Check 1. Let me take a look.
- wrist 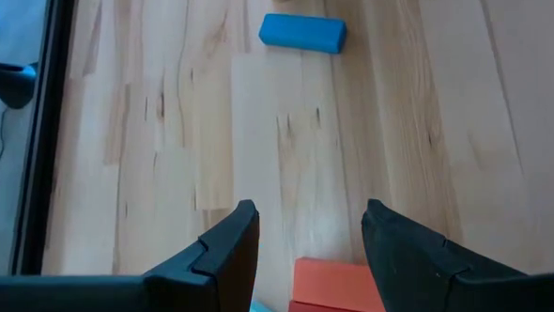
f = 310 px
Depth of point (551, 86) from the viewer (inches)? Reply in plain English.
8.2 inches from the camera.
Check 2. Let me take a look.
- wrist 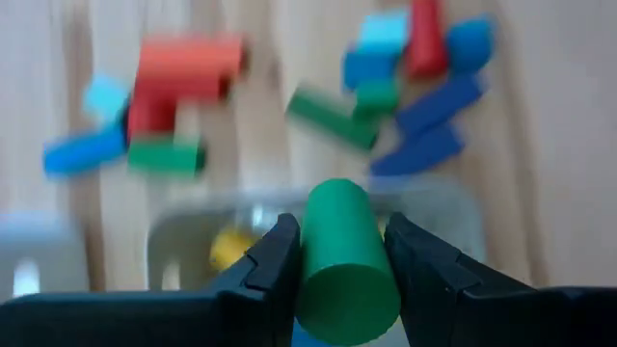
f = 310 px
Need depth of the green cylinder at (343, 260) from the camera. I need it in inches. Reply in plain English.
I'd say 3.1 inches.
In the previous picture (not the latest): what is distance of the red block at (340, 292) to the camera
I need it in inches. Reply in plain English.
The red block at (340, 292) sits about 8.1 inches away.
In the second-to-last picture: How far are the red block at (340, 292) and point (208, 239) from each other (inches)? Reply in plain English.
Around 6.4 inches, point to point.
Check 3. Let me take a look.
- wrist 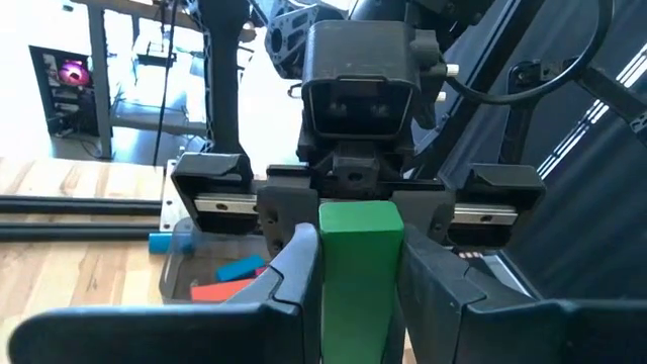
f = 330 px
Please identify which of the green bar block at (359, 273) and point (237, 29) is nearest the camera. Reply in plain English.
The green bar block at (359, 273), by the look of it.
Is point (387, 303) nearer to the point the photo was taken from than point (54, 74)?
Yep
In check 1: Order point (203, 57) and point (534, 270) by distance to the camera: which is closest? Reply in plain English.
I'd say point (534, 270).
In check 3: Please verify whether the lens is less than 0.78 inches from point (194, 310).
Nope
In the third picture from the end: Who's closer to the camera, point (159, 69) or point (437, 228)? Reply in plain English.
Looks like point (437, 228).
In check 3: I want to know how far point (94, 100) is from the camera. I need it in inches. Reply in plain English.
I'd estimate 65.7 inches.
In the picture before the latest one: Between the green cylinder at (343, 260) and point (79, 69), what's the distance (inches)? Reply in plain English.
It's about 13.0 inches.
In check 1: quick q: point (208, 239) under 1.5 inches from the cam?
Nope
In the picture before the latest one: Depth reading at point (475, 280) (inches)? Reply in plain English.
Looks like 2.4 inches.
